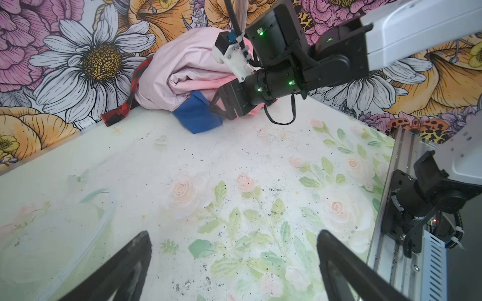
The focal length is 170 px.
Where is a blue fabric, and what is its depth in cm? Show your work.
Pixel: (193, 114)
Edge pixels: (185, 101), (209, 129)
Span in pixels = sqrt((209 - 185)^2 + (129 - 101)^2) = 37 px
True span ≈ 10.2 cm
Distance = focal length * true span / span in pixels = 170 * 10.2 / 37 = 46.9 cm
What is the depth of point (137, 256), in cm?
8.5
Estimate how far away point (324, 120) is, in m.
0.583
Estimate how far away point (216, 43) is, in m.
0.324
